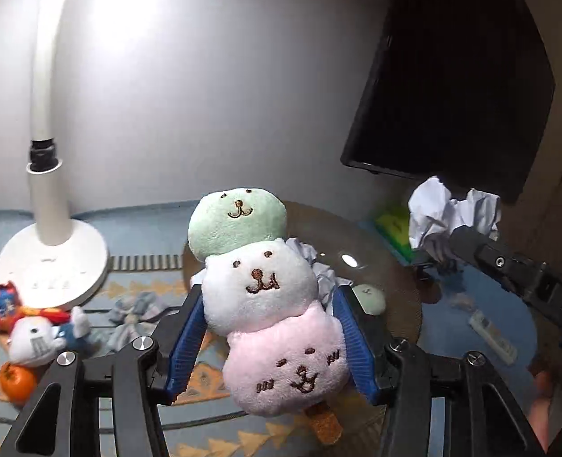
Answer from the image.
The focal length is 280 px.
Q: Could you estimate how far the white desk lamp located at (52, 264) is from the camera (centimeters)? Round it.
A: 23 cm
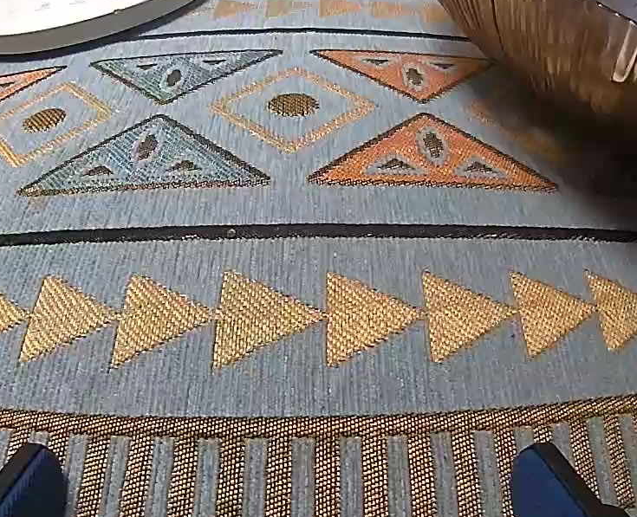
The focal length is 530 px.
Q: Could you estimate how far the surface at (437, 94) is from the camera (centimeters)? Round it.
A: 20 cm
